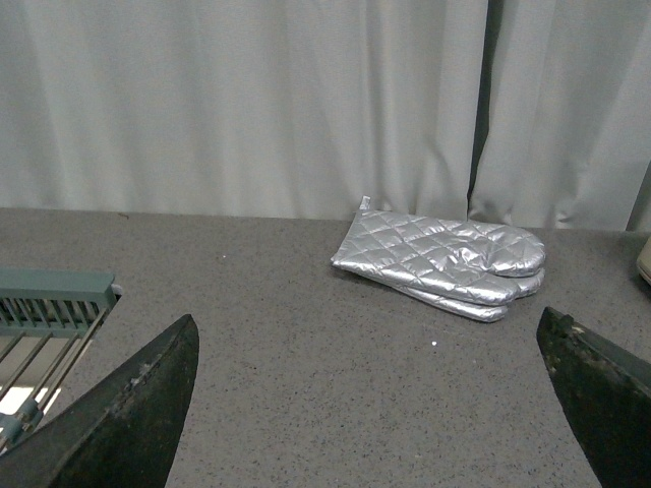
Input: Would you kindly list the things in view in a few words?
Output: Oven mitts, slotted rack, curtain, gripper fingers
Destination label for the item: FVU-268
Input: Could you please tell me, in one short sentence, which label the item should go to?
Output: The item should go to FVU-268.
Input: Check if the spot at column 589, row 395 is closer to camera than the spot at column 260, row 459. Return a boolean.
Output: True
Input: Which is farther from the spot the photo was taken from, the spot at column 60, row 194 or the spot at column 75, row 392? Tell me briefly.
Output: The spot at column 60, row 194, by depth.
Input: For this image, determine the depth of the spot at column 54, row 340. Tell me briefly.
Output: 19 inches.
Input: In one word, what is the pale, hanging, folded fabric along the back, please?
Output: Curtain
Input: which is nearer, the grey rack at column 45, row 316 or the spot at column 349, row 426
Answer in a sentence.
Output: The closer one is the spot at column 349, row 426.
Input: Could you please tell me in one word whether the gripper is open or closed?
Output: Open
